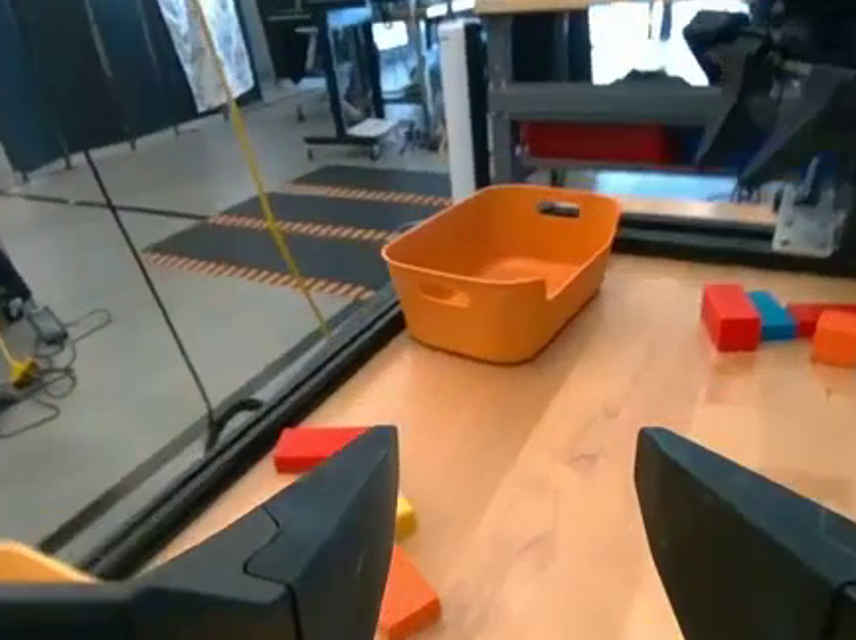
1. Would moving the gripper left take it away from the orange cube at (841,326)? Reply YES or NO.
YES.
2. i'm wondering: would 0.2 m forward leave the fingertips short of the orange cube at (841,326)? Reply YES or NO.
YES.
